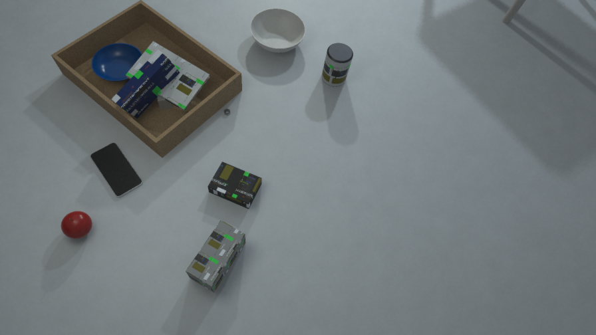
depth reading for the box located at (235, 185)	98.2 cm
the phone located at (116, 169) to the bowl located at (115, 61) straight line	35.5 cm
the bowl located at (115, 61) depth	115.7 cm
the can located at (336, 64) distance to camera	111.3 cm
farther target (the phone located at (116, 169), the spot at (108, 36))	the spot at (108, 36)
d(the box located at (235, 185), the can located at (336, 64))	43.8 cm
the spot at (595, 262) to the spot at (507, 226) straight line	23.0 cm
